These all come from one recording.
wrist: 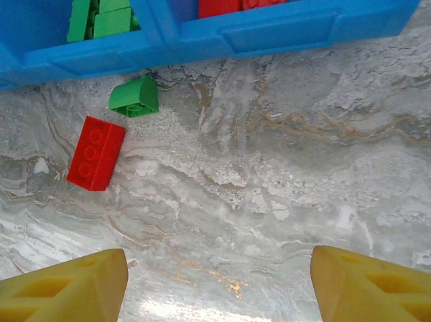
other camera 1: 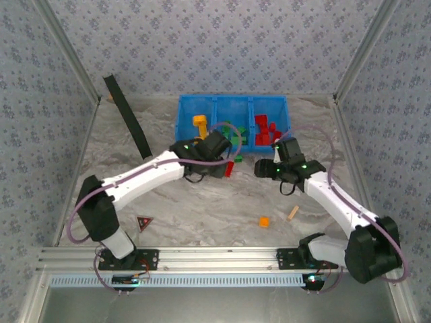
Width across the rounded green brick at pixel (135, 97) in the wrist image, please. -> about 45 millimeters
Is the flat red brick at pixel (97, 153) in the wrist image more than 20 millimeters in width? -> yes
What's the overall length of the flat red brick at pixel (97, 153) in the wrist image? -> about 64 millimeters
